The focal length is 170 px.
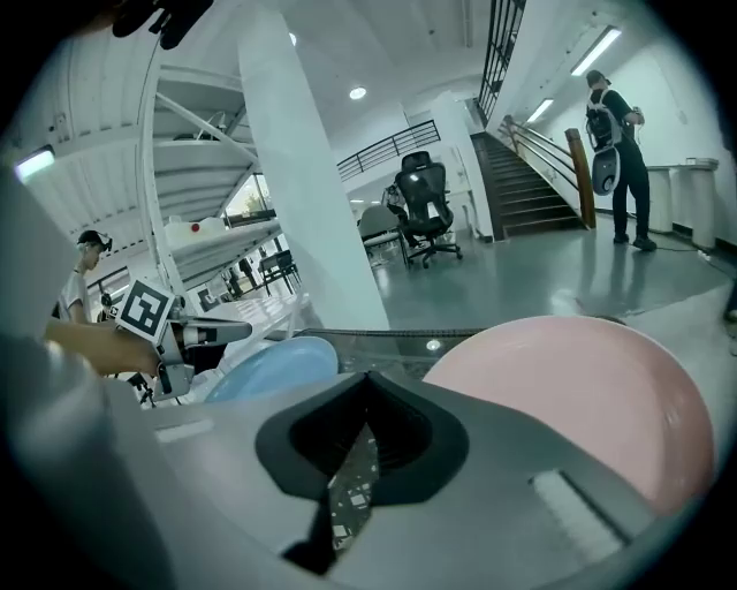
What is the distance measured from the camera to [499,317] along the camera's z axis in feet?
2.39

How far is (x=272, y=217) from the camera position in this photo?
606.4 cm

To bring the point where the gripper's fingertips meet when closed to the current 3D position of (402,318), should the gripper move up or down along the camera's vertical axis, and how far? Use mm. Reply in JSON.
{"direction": "down", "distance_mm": 139}

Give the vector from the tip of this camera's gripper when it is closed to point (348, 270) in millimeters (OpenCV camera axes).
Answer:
(-73, -127, 634)

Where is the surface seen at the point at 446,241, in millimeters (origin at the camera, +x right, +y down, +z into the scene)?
(1205, -698, 2456)

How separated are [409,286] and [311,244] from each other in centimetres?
103.0

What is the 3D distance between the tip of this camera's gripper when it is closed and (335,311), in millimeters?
649

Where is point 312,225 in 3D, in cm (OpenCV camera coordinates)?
(-20.9, -23.9, 63.1)

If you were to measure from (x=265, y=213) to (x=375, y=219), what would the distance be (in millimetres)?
6012

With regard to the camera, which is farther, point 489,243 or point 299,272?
point 489,243

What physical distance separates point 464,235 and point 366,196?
436.6 cm

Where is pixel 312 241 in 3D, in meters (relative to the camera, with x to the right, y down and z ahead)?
(-0.211, -0.179, 0.646)

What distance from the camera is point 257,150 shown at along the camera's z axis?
54.7cm

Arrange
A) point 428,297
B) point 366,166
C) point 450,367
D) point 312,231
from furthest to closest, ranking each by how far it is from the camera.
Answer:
point 366,166 → point 428,297 → point 312,231 → point 450,367

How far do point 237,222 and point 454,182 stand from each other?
578.6 cm

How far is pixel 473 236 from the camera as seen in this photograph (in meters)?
2.35

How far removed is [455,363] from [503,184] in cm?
347.7

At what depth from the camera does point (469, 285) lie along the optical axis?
113.3cm

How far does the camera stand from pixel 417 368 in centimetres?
21.6

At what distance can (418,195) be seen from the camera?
1537 millimetres

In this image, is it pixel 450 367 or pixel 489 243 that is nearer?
pixel 450 367

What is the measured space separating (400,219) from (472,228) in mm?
1333

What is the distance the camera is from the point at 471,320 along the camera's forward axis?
2.587 ft

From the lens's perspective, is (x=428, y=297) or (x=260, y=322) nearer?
(x=260, y=322)

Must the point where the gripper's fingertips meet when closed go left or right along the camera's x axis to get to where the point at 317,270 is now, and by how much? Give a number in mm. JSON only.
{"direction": "left", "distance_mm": 192}

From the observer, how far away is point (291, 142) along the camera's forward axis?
1.718 feet

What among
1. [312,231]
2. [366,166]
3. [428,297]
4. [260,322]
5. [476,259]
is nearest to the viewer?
[312,231]
